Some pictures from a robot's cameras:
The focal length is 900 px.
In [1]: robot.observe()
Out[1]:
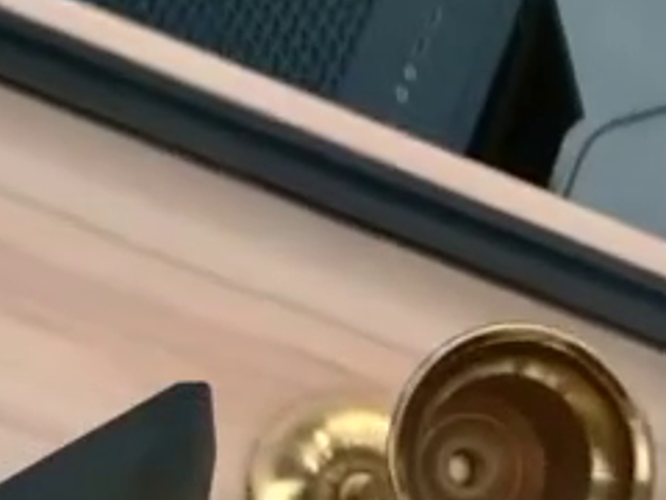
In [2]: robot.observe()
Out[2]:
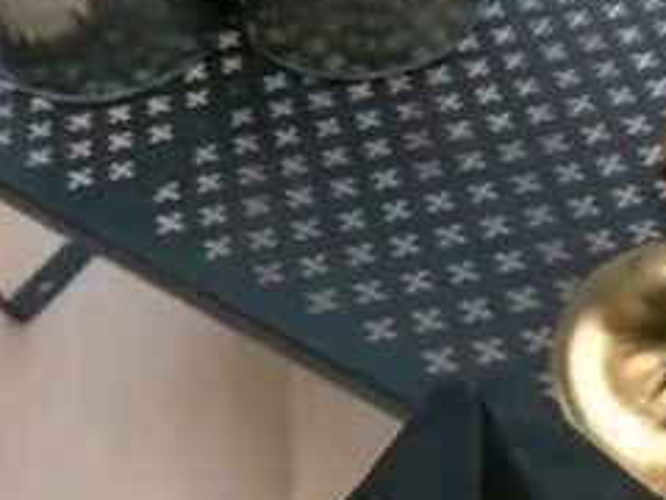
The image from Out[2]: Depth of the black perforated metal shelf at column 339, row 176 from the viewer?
23.7 cm.
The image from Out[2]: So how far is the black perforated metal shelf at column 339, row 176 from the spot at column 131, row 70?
7.1 cm.
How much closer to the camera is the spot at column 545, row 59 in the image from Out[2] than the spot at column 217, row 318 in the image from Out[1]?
5.0 cm.
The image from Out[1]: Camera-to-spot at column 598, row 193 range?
124.8 cm.
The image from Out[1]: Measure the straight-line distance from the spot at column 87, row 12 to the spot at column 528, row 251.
18.1 cm.
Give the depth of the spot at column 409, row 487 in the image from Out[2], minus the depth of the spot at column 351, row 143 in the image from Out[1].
-23.9 cm.
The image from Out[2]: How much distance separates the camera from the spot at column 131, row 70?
26.0 cm.
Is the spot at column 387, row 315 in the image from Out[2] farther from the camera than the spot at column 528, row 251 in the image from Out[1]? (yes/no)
No.
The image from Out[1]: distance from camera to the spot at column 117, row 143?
32.1 cm.
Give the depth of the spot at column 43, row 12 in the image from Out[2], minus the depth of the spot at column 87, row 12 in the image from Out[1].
-9.2 cm.
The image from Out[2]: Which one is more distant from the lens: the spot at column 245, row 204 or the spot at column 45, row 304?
The spot at column 45, row 304.
